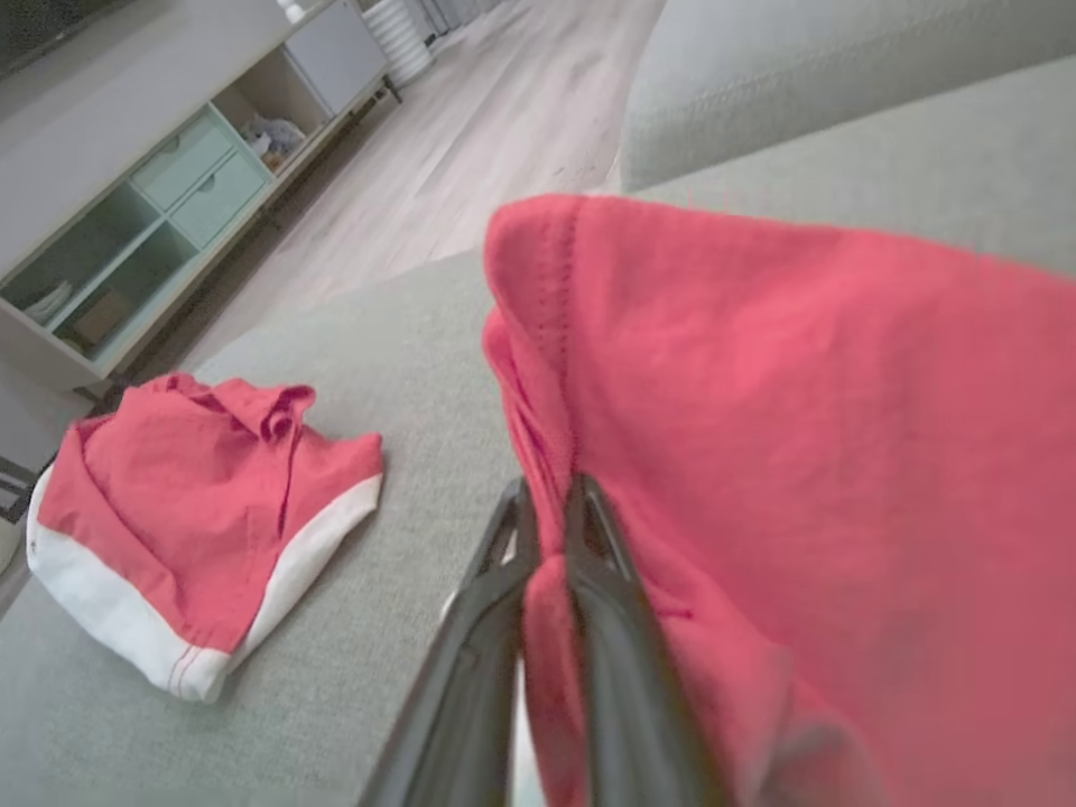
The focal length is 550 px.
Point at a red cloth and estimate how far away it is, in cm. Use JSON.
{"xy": [916, 446], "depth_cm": 10.1}
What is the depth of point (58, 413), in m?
1.778
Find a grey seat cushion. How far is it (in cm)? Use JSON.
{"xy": [761, 68], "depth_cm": 40.2}
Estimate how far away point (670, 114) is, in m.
0.446
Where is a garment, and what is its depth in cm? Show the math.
Location: (198, 500)
Opposite edges: (87, 630), (290, 387)
Size in pixels = sqrt((290 - 87)**2 + (630 - 387)**2) = 317 px
Actual size ~ 14.1 cm
Distance from the camera = focal length * actual size / size in pixels = 550 * 14.1 / 317 = 24.5 cm
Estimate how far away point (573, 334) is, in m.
0.112
